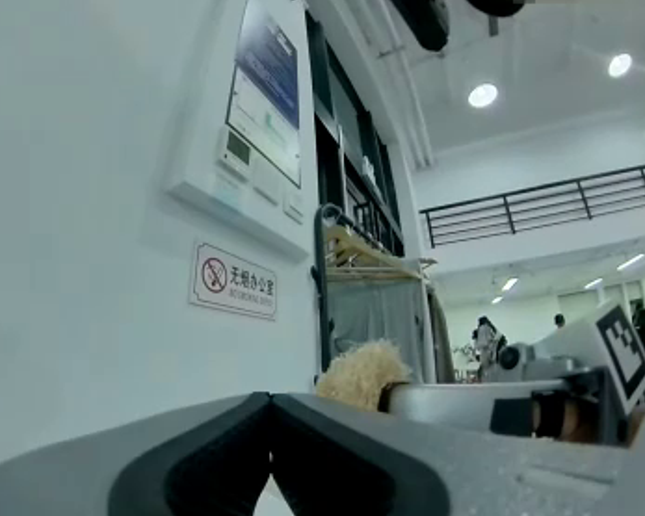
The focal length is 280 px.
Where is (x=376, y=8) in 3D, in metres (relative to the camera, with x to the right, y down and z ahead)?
(0.796, -3.062, 2.836)

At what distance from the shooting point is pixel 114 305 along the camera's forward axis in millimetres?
298

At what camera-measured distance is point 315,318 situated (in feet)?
2.46

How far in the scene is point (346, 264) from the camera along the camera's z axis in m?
1.03

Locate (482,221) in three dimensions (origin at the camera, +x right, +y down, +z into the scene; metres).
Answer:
(3.008, -0.666, 5.081)

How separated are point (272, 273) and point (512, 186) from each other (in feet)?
19.02

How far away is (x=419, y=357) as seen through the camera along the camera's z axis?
95.0 cm

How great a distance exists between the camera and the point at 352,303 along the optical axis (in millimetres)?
1138

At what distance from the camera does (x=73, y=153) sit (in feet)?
0.86

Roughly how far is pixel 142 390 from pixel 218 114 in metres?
0.51

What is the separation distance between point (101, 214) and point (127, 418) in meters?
0.28

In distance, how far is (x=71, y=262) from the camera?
252mm

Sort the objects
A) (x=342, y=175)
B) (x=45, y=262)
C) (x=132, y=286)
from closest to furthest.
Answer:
(x=45, y=262)
(x=132, y=286)
(x=342, y=175)

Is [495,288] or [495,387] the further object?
[495,288]

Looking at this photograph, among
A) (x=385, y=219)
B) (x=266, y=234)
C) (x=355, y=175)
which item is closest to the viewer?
(x=266, y=234)

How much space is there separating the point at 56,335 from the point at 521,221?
6.07m

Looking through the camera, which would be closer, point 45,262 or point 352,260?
point 45,262

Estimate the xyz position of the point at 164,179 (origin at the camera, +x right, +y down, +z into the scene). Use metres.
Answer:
(-0.255, -0.133, 0.404)

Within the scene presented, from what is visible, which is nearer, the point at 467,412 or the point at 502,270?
the point at 467,412

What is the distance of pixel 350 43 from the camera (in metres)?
3.10

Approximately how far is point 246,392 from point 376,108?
4.63 m

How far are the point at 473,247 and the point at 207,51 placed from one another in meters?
5.49

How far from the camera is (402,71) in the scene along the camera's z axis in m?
3.77
